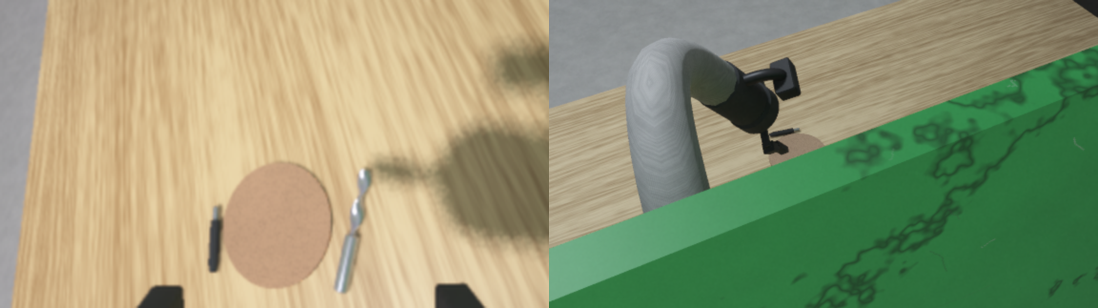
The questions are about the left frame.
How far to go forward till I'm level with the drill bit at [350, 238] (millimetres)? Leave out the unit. 146
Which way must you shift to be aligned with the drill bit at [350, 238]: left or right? right
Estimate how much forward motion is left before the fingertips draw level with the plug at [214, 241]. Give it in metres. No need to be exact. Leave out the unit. 0.19
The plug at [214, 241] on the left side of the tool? yes
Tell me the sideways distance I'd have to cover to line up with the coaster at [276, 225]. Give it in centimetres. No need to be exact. left 2
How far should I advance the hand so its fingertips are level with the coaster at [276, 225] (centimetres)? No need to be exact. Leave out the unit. 18
